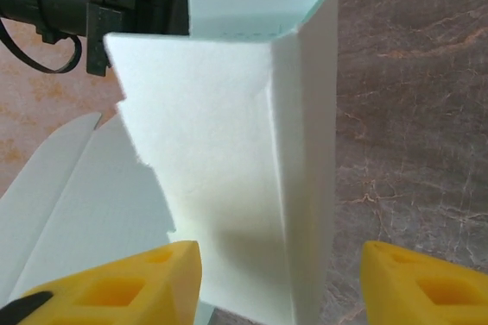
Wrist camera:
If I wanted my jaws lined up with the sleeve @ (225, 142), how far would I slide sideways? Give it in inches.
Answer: left 0.5 in
